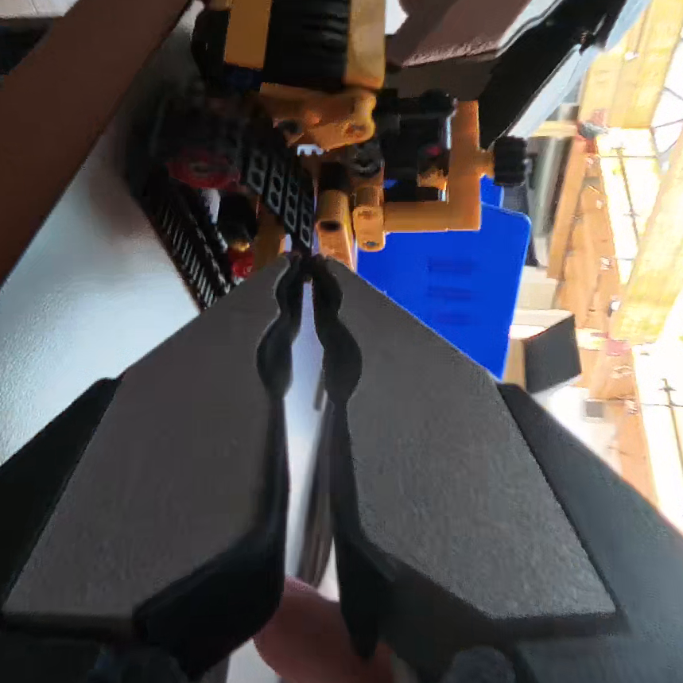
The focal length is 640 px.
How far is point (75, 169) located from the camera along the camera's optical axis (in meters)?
0.110

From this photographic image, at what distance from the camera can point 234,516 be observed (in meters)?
0.074

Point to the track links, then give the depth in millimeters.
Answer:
(279,195), 134 millimeters

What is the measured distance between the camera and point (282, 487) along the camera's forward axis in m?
0.079

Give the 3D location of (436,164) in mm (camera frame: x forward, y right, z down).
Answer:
(158, 23, -44)

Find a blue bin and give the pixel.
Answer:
(448, 285)

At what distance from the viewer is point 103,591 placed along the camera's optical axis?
6.6cm

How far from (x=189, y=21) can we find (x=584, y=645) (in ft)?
0.489

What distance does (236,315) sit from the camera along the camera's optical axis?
11.0 centimetres

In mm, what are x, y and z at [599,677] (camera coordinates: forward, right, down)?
(62, 24, 31)

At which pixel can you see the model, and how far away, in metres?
(316, 137), 0.132 metres

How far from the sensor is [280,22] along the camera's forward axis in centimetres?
12.4

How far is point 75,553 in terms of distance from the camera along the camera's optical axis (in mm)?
69

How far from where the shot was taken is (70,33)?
0.463ft
